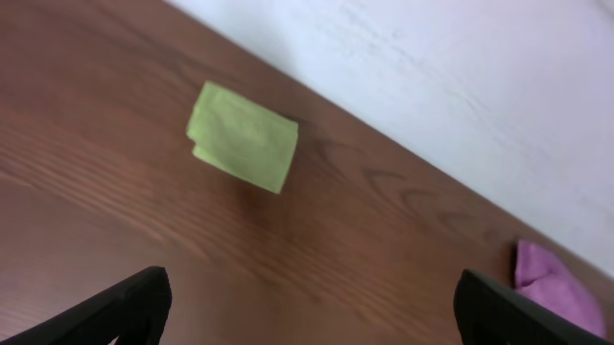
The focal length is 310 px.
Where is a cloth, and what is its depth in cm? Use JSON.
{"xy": [244, 137], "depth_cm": 46.1}
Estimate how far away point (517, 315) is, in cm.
6.7
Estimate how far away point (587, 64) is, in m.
0.45
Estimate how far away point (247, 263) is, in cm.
44.2
